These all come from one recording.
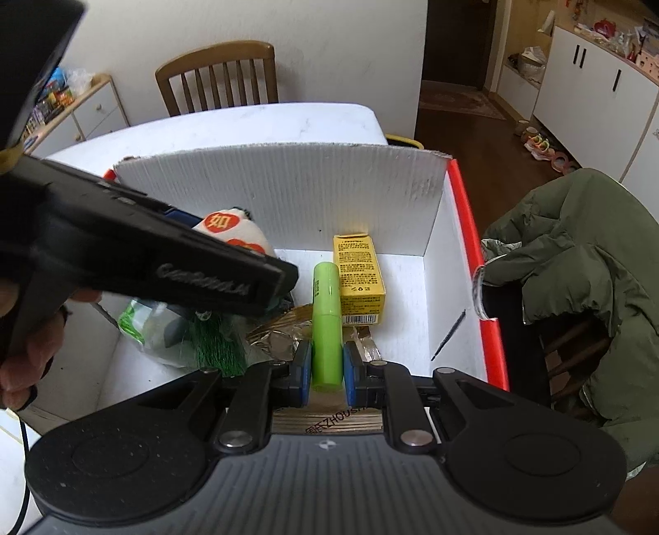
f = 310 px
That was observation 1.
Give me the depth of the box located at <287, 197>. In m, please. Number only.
0.235

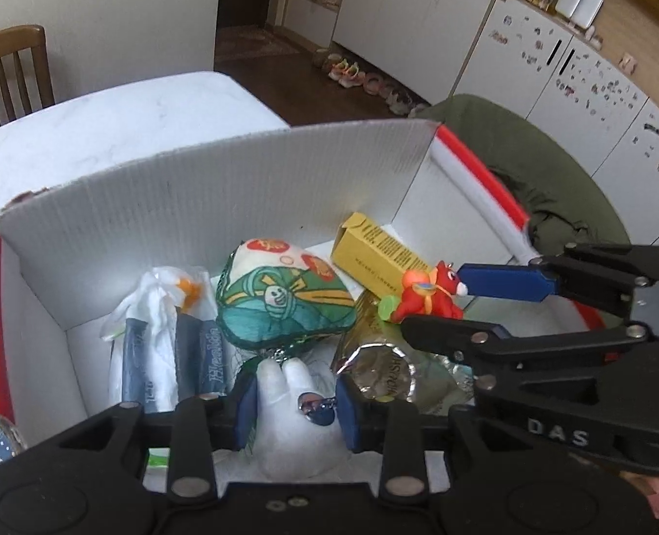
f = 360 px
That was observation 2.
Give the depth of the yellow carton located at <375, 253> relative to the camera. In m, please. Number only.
0.248

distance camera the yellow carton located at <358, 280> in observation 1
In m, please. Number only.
0.206

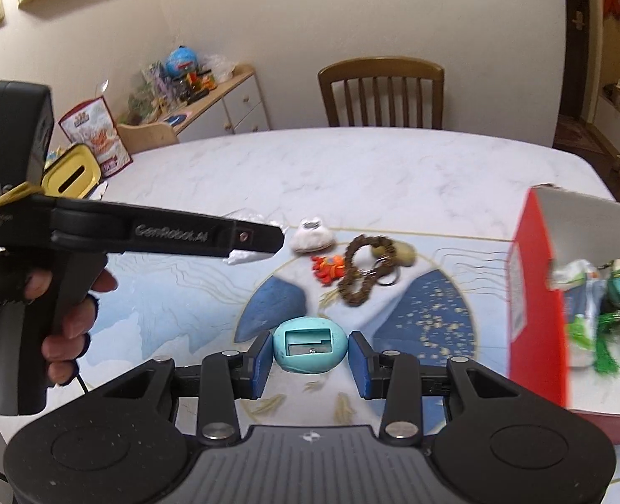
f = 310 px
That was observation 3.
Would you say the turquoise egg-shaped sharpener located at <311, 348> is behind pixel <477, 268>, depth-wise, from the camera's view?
no

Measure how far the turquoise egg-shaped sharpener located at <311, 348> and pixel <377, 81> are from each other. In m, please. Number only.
1.150

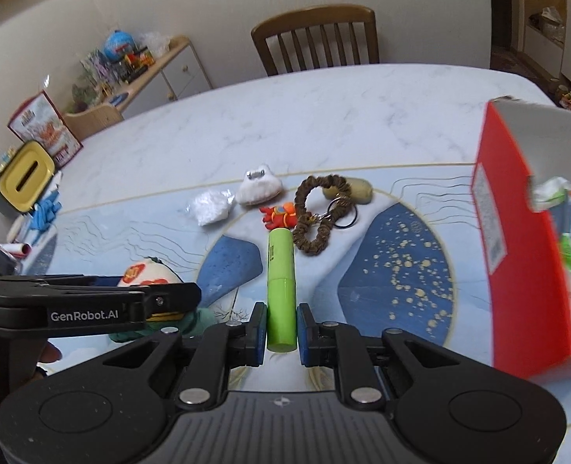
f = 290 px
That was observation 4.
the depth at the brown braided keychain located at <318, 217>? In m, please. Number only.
0.293

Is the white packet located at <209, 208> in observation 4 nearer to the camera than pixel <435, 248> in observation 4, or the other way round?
pixel <435, 248> in observation 4

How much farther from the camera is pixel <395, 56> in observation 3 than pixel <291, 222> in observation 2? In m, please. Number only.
0.682

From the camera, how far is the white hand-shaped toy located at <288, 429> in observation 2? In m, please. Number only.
0.134

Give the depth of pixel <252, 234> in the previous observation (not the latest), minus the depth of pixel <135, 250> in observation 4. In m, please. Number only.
-0.187

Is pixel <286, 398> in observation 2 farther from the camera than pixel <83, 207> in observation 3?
yes

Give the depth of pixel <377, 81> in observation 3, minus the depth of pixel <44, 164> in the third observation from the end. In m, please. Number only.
0.757

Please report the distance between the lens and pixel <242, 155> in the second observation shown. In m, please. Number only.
0.181

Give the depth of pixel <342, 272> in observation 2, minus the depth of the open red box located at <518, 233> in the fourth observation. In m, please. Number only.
0.122

